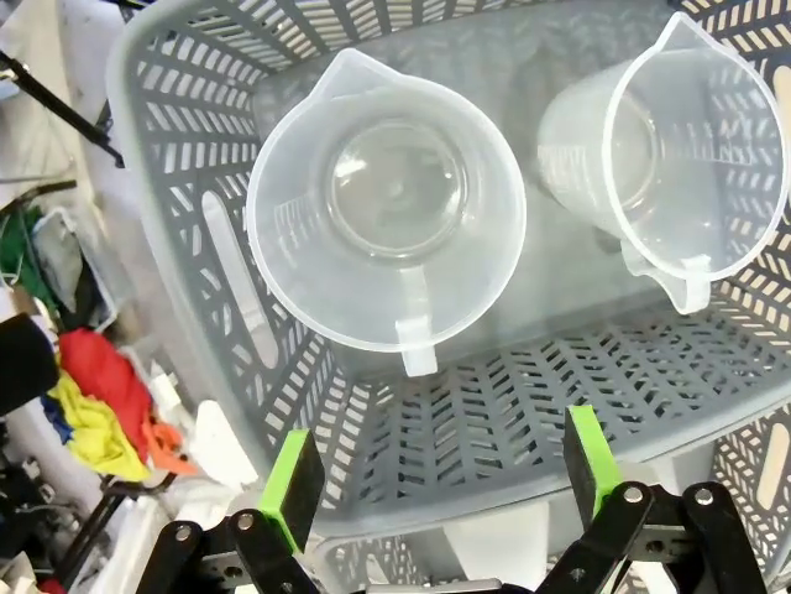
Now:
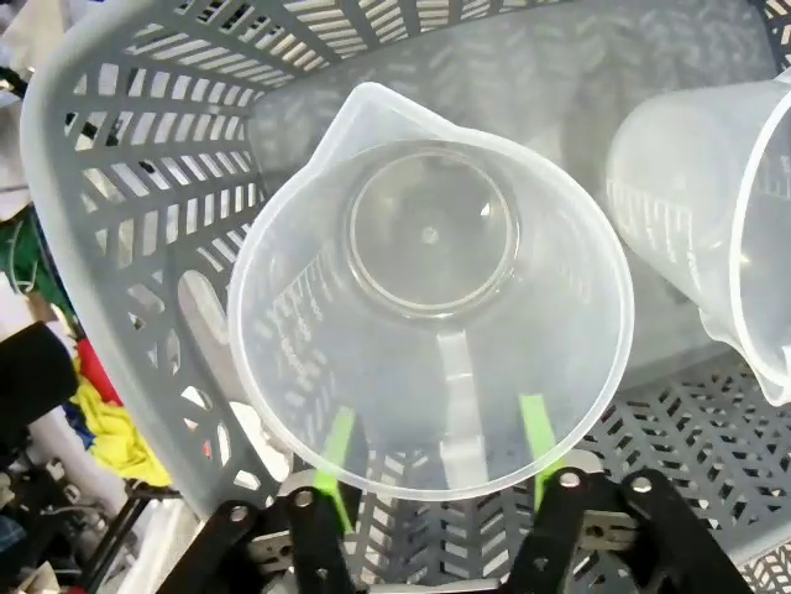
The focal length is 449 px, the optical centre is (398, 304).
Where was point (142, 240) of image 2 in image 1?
[181, 159]
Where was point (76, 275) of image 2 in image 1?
[137, 168]
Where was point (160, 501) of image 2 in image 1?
[134, 500]
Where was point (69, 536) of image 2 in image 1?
[43, 537]
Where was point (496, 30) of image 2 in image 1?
[450, 30]
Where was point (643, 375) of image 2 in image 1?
[580, 318]
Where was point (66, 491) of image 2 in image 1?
[41, 491]
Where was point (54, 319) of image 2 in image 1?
[37, 314]
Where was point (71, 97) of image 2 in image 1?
[145, 50]
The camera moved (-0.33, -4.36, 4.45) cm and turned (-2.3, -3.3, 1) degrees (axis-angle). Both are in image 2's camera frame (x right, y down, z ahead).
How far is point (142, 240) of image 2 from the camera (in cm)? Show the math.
Same point in image 1: (181, 159)
Lens distortion: too large to triangulate
Depth by eye ≈ 11.6 cm
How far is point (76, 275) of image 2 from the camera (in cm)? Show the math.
Same point in image 1: (137, 168)
Lens distortion: too large to triangulate
Depth by eye ≈ 9.1 cm
